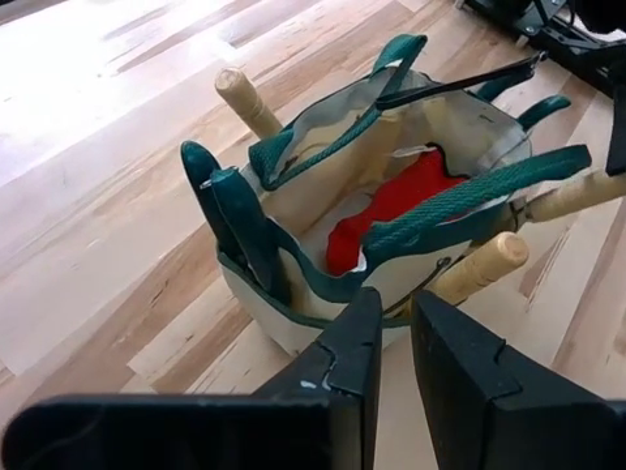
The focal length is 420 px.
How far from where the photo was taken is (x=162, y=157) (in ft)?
1.29

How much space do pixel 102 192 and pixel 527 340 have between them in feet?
1.27

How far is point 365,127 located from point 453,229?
9.7 cm

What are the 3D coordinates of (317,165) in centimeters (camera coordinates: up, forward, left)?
(4.2, 25.8, -0.3)

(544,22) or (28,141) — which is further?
(544,22)

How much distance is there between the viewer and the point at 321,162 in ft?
0.85

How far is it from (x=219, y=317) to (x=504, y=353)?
28.8 cm

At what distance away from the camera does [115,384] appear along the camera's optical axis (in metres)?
0.30

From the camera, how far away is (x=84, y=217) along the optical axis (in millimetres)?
356

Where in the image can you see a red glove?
(391, 208)

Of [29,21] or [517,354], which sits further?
[29,21]

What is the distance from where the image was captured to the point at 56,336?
310mm

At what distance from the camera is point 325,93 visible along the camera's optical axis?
0.46m

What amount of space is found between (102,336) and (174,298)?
53mm

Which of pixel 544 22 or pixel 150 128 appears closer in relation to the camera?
pixel 150 128

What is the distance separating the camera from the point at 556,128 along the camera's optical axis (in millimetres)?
499

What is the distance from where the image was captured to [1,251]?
0.33m

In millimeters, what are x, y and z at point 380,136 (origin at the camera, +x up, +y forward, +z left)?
(67, 284, -46)
